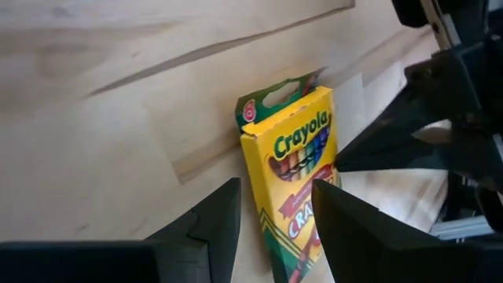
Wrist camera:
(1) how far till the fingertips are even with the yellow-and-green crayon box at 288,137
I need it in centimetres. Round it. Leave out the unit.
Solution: 2
